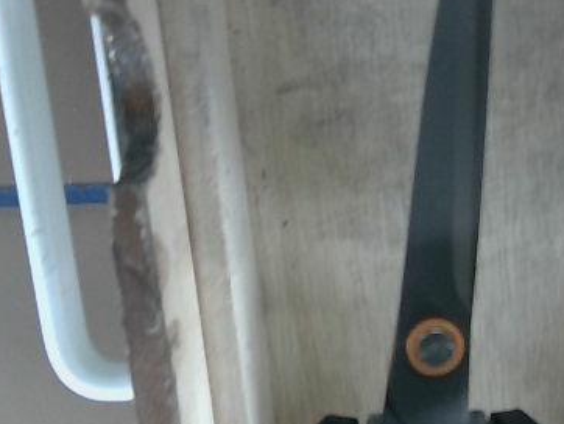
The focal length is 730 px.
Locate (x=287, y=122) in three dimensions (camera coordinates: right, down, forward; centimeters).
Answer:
(0.2, -2.8, 23.6)

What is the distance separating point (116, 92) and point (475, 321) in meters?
0.130

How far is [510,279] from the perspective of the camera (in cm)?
23.0

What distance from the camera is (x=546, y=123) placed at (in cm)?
22.3

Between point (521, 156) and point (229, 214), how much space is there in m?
0.093

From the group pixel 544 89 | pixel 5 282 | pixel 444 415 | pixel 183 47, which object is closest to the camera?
pixel 444 415

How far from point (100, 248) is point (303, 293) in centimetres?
15.6

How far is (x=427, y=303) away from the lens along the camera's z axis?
13.8 centimetres

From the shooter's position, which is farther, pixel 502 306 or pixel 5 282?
pixel 5 282

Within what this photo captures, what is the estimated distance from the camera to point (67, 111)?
1.176 feet

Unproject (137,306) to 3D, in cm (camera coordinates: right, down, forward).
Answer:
(-3.4, 2.3, 17.8)

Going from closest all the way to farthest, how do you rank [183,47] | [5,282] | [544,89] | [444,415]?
[444,415] → [183,47] → [544,89] → [5,282]

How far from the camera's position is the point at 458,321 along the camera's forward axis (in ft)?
0.451

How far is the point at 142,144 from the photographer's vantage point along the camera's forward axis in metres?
0.190

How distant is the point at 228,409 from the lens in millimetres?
209

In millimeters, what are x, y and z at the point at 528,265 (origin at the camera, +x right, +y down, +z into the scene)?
(80, 17, 229)

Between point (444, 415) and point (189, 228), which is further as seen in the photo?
point (189, 228)

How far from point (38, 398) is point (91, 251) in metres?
0.081

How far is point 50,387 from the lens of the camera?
0.377 m

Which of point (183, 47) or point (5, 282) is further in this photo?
point (5, 282)

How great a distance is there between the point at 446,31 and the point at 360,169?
0.099 meters

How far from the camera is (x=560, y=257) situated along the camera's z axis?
0.227m

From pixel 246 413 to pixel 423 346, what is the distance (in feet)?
0.299
